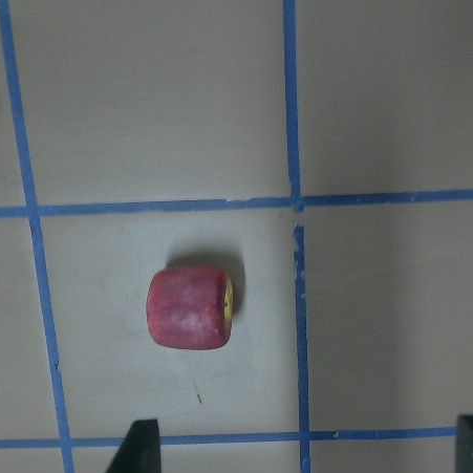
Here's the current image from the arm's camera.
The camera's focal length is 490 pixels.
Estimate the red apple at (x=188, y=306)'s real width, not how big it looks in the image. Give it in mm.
Approximately 70 millimetres.
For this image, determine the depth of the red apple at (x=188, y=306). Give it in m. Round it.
Its depth is about 0.40 metres.
